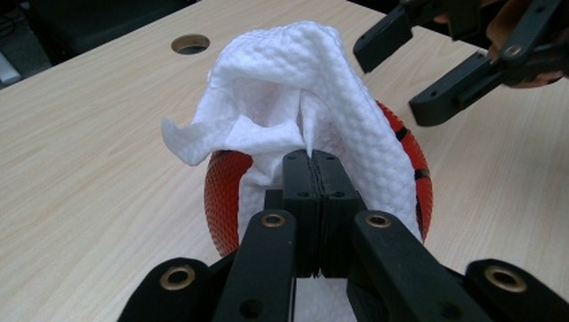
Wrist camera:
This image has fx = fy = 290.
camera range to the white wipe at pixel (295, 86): 11.0 cm
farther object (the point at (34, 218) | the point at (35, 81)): the point at (35, 81)
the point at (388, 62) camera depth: 36.7 cm
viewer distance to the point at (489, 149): 28.2 cm
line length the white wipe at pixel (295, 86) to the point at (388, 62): 30.3 cm
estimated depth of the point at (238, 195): 12.8 cm
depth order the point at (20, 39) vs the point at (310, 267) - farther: the point at (20, 39)
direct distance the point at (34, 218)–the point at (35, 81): 18.9 cm
